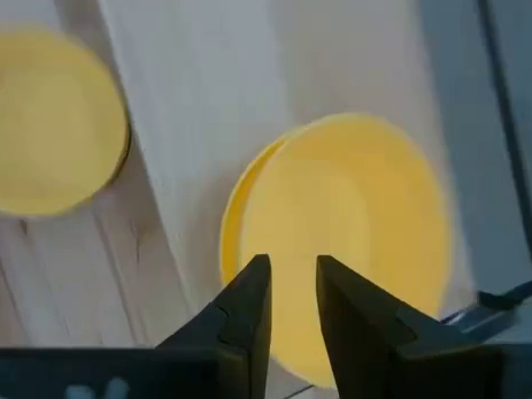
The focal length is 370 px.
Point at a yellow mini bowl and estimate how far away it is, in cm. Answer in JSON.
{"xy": [24, 132], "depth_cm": 27.4}
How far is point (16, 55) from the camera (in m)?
0.241
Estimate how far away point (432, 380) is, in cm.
4.8
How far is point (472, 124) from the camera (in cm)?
130.1
